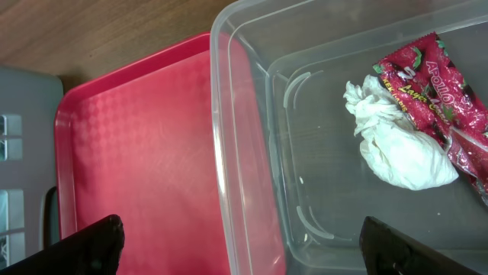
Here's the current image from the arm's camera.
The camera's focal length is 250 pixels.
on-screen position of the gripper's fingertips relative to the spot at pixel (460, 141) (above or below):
below
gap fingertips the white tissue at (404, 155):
0.125 m
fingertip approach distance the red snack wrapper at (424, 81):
0.103 m
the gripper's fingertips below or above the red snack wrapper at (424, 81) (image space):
below
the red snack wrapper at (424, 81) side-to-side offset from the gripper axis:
0.129 m right
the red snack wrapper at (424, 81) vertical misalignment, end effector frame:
0.035 m up
